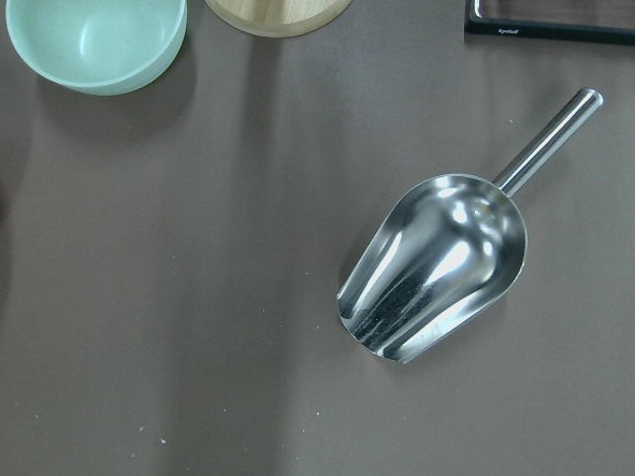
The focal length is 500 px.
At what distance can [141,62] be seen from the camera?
40.8 cm

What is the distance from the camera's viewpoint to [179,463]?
0.371 metres

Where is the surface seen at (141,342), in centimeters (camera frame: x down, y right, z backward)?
(8.1, -13.7, -38.4)

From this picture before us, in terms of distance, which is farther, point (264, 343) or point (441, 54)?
point (441, 54)

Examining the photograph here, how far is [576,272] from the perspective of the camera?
0.381 metres

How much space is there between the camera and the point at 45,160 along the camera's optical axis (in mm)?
407

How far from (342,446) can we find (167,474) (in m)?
0.133

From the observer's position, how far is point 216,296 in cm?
38.7

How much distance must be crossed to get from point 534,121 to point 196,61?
28.1 cm

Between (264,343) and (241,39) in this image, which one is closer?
(264,343)

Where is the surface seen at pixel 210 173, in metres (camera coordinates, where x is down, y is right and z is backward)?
(-0.052, -0.087, -0.401)

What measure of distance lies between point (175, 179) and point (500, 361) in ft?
0.949

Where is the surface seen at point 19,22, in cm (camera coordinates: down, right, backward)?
(-16.2, -22.3, -37.0)

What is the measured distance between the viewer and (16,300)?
392 mm

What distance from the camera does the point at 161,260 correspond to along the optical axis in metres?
0.393

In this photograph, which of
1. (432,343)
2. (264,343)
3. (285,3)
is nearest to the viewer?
(432,343)

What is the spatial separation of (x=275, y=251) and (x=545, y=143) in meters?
0.211

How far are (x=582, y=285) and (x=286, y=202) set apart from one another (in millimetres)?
237

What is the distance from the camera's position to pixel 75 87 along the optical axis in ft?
1.177

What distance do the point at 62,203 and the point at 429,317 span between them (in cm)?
30.2

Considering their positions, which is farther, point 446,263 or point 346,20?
point 346,20

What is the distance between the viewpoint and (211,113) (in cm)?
40.8

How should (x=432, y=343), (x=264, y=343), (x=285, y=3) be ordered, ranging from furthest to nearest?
(x=285, y=3) → (x=264, y=343) → (x=432, y=343)
